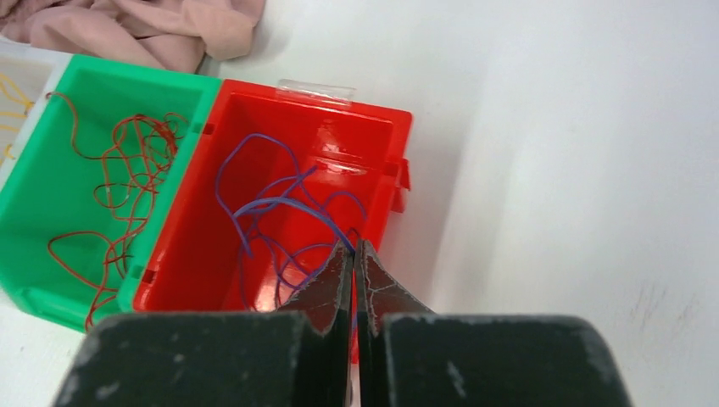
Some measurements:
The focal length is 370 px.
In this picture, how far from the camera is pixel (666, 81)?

25.5 cm

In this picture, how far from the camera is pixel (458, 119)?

27.4 cm

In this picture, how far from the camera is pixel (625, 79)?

26.0 cm

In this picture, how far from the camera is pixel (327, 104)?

21.0 cm

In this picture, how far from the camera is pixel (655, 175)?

23.9 cm

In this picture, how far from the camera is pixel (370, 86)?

29.5 cm

